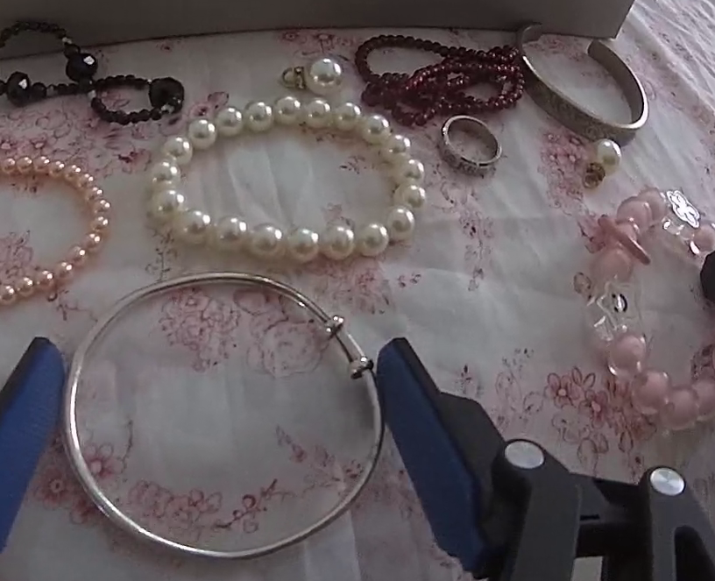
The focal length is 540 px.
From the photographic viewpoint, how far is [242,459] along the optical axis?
114 millimetres

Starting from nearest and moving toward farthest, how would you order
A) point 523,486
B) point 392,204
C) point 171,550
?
point 523,486
point 171,550
point 392,204

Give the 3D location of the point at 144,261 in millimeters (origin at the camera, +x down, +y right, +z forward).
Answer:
(-7, -54, 129)

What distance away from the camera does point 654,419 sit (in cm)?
14.4

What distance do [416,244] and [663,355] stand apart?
0.303ft

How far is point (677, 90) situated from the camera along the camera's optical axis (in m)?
0.233

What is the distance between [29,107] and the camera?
0.462ft

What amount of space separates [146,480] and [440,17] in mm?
191

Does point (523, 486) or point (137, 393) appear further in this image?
point (137, 393)

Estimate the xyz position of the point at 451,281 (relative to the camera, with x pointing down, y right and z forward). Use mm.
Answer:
(-2, 26, 147)

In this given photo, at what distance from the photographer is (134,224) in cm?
13.3

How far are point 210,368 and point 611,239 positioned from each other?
0.135 m

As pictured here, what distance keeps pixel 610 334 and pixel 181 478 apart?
12.6 cm

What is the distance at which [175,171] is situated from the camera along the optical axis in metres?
0.137

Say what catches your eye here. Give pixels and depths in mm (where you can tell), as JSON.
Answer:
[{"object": "empty grey box", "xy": [250, 12], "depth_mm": 167}, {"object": "silver cuff", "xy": [584, 116], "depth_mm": 187}, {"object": "pink bead bracelet", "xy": [654, 308]}, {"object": "white pearl bracelet", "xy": [295, 240]}, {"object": "ring", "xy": [470, 147]}, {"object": "black bead bracelet", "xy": [84, 74]}]

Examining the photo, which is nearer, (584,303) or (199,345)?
(199,345)

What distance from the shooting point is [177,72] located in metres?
0.160

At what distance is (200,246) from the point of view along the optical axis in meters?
0.135
